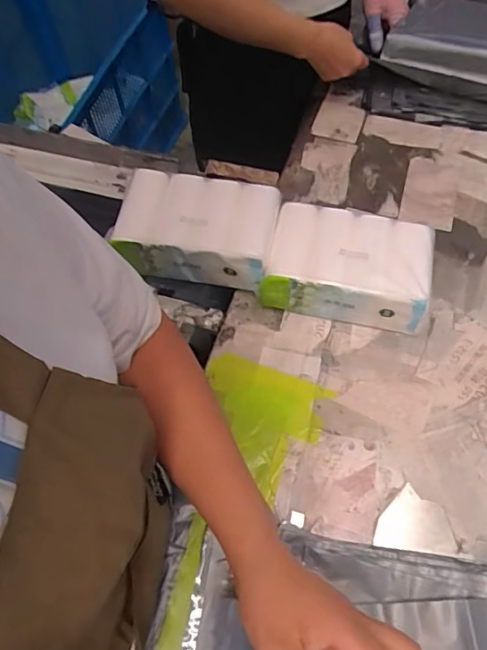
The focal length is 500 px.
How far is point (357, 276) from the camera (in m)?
0.640
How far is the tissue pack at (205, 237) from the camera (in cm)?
71.2
